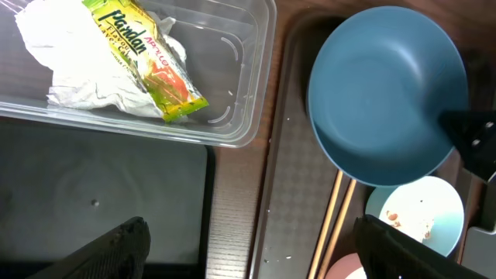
Is the gripper to the left or right of the dark blue plate at column 388, row 78 in the image?
(A) left (B) right
Answer:
(A)
Tell me if the gripper is on the right or left side of the light blue bowl at column 429, row 192 as shown in the photo.
(A) right (B) left
Answer:
(B)
Would the fingertips overshoot the level of the dark blue plate at column 388, row 78 were the gripper moved 20cm forward along its axis?
(A) Yes (B) No
Answer:
(B)
Measured from the light blue bowl at column 429, row 192, is the dark blue plate at column 388, row 78 up or down in the camera frame?
(A) up (B) down
Answer:
(A)
